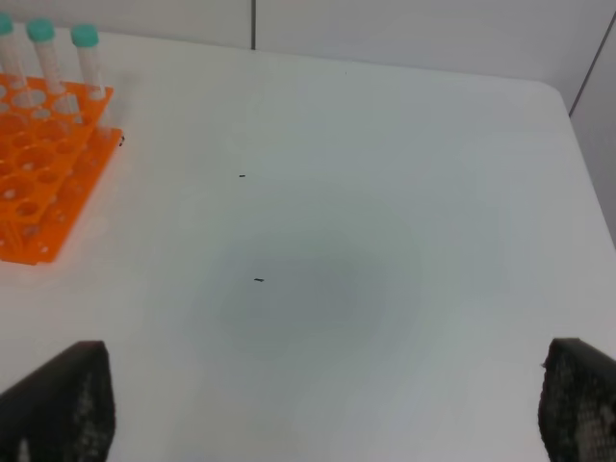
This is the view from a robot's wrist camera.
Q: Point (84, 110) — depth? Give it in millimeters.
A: Maybe 505 mm.
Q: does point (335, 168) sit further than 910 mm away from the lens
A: No.
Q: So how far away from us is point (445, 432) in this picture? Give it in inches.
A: Somewhere near 15.5 in.
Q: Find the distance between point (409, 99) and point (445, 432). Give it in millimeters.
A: Close to 390 mm.
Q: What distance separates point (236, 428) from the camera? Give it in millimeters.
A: It's roughly 384 mm from the lens.
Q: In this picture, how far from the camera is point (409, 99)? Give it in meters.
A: The camera is 0.662 m from point (409, 99).
